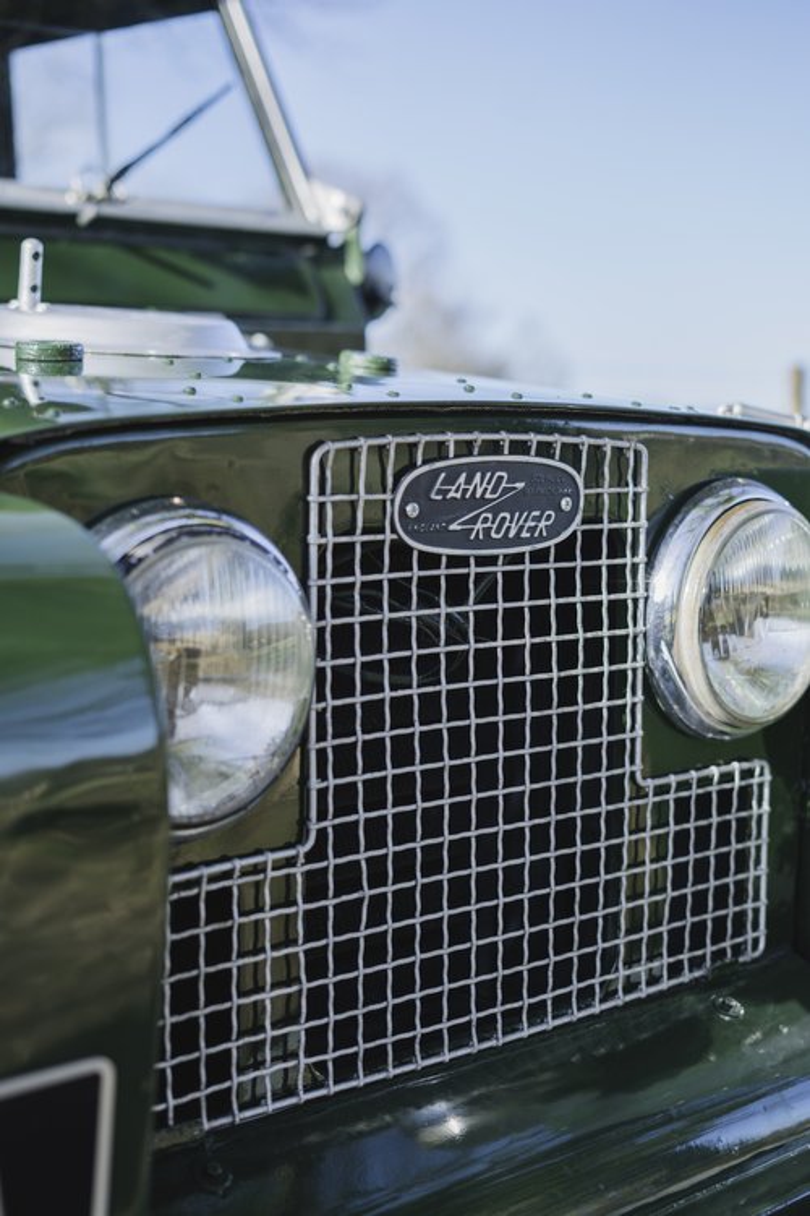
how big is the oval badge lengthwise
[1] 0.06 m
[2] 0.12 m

2

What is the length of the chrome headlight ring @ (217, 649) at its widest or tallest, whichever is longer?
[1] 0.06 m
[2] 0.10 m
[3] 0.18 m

3

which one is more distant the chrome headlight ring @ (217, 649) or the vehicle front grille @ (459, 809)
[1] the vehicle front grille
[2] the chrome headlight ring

1

